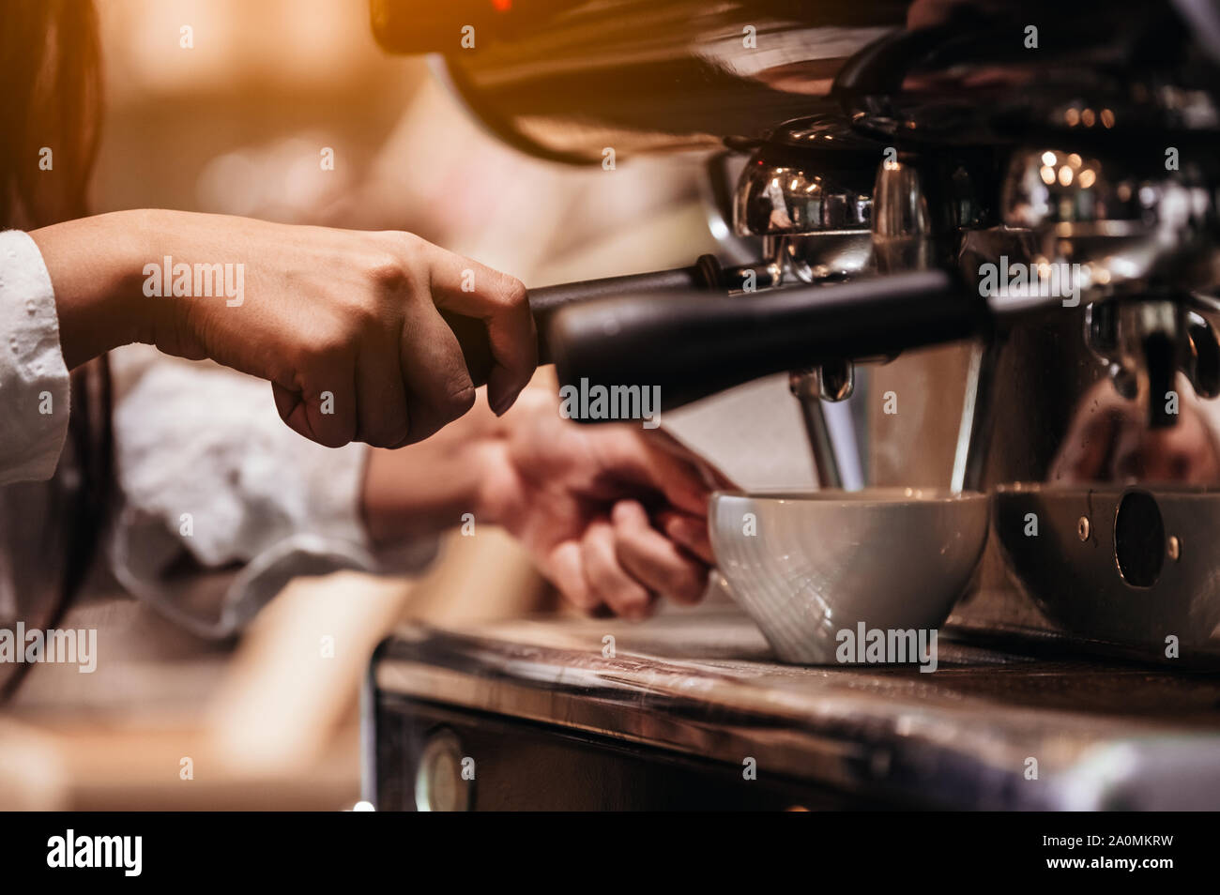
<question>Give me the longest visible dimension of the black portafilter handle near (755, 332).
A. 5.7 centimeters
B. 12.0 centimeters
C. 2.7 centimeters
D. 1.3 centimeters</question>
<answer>B. 12.0 centimeters</answer>
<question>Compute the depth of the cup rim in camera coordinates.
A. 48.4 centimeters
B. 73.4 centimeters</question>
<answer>B. 73.4 centimeters</answer>
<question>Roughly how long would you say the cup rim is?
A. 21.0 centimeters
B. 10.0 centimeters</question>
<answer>B. 10.0 centimeters</answer>
